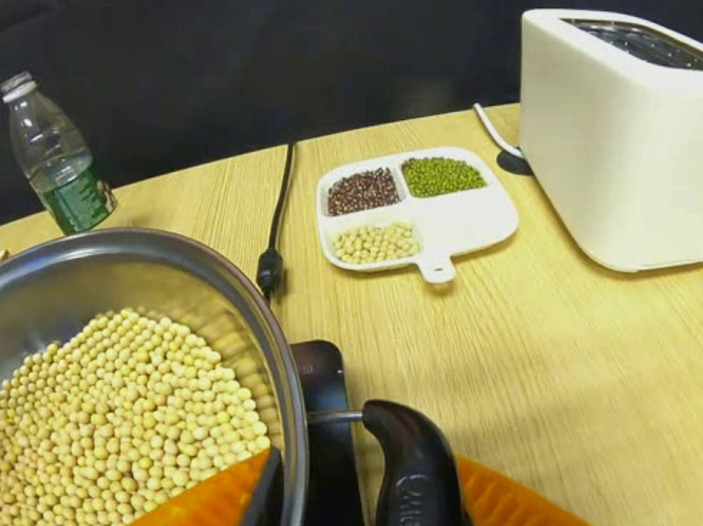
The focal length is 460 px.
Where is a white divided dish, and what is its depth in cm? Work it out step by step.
Pixel: (466, 221)
Opposite edges: (319, 233), (512, 204)
Span in the image = √((512 - 319)² + (233 - 204)²) = 195 px
Physical span ≈ 16.9 cm
Distance from the camera = focal length × physical span / span in the image = 460 × 16.9 / 195 = 39.9 cm
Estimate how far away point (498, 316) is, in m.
0.298
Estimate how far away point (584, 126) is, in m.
0.259
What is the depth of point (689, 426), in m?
0.199
